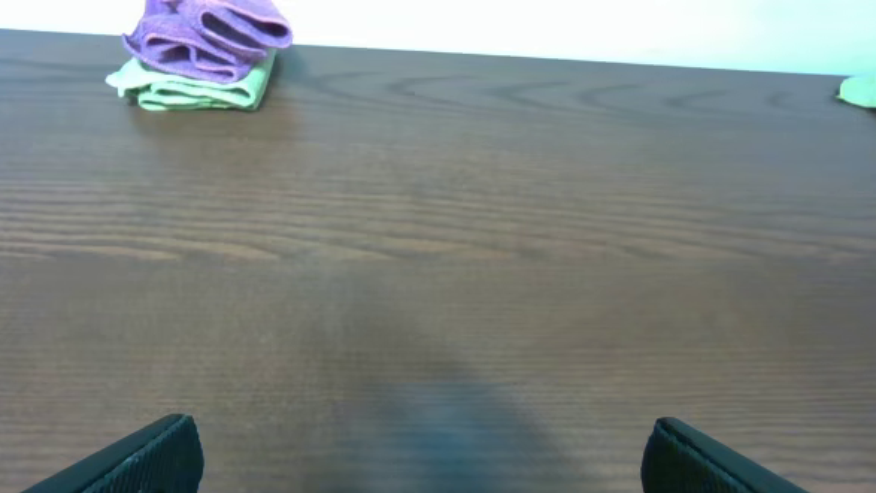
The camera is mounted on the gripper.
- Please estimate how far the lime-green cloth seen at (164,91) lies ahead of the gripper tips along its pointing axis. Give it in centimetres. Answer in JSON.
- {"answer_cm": 37.1}
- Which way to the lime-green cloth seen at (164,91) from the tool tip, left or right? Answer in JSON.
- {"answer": "left"}
